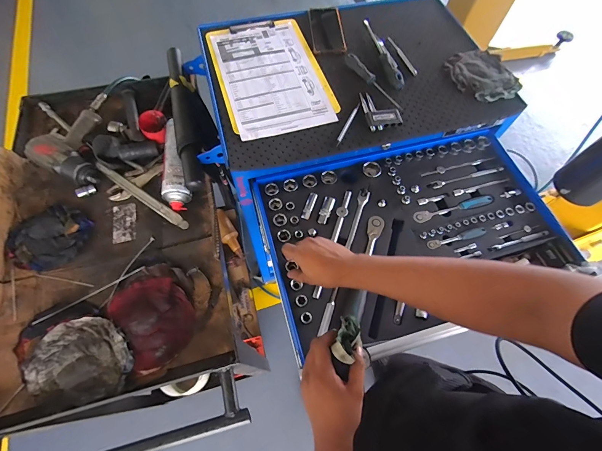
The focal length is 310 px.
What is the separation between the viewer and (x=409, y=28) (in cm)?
78.6

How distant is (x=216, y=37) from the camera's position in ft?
2.475

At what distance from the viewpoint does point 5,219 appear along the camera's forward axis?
66.0cm

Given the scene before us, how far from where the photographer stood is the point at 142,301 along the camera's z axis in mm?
615

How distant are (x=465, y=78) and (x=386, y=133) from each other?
26.7cm

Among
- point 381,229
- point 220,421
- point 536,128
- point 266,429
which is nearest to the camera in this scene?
point 220,421

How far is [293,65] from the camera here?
2.367ft

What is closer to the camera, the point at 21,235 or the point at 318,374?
the point at 318,374

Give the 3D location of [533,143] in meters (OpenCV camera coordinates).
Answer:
(1.433, -0.504, 1.883)

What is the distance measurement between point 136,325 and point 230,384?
8.36 inches

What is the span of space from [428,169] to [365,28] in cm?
40.8

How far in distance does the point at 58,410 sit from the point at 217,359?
0.265m

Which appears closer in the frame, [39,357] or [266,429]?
[39,357]

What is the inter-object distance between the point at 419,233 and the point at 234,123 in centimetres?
45.0

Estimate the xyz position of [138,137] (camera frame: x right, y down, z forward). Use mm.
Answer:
(-398, -215, 749)

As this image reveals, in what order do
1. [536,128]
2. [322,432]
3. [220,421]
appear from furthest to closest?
[536,128] → [220,421] → [322,432]

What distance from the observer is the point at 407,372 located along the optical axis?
0.533 m

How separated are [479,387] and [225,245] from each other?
1.113m

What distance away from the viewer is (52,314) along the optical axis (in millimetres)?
599

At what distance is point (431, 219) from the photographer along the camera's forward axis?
2.134 feet

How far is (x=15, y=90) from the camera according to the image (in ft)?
6.261

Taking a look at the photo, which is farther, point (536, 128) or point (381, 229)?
point (536, 128)

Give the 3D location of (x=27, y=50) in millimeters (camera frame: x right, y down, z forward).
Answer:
(-1815, -1160, 2026)
